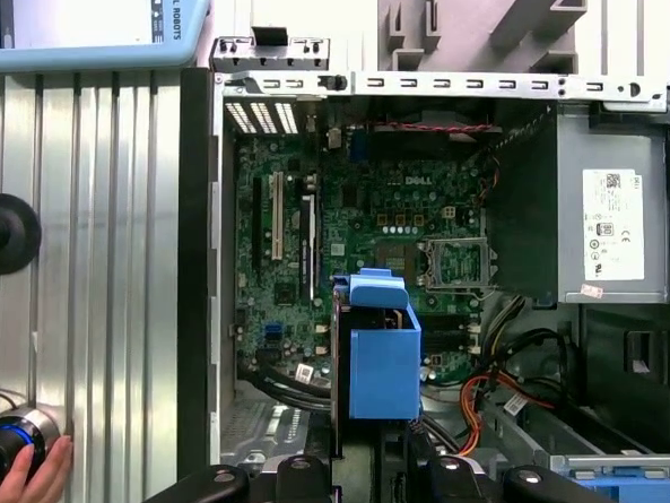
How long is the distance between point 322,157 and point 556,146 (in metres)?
0.218

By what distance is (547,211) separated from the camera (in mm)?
324

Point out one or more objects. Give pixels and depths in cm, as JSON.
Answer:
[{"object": "blue bracket", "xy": [383, 362], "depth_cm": 12.5}]

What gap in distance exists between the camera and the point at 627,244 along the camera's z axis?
308 millimetres

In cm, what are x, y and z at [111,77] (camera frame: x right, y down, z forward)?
(-23.4, -18.2, 46.7)

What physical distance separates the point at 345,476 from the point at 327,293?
315 mm

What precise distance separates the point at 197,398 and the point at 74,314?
253 mm

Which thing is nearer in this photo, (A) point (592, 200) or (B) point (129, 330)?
(A) point (592, 200)

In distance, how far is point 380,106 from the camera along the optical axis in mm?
310

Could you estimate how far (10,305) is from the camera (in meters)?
0.463

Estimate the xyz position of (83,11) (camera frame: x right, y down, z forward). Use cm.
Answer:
(-24.9, -23.7, 44.2)

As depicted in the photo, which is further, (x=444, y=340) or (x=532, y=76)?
(x=444, y=340)

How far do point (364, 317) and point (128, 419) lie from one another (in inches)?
16.92

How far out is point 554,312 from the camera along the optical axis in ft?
1.497

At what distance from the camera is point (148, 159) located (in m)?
0.465

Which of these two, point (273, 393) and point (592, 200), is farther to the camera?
point (273, 393)

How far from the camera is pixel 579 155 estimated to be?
0.310m

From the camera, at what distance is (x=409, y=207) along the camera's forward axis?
44.9 centimetres
